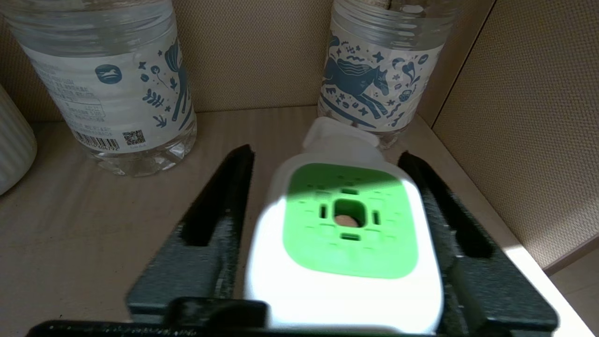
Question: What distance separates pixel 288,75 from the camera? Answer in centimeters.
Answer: Approx. 22.0 centimeters

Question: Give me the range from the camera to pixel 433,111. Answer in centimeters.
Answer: Approx. 23.6 centimeters

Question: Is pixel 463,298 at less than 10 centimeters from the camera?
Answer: Yes

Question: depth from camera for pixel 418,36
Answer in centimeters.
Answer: Approx. 15.4 centimeters

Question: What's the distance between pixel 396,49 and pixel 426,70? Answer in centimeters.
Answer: Approx. 2.8 centimeters

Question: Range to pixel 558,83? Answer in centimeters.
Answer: Approx. 14.5 centimeters

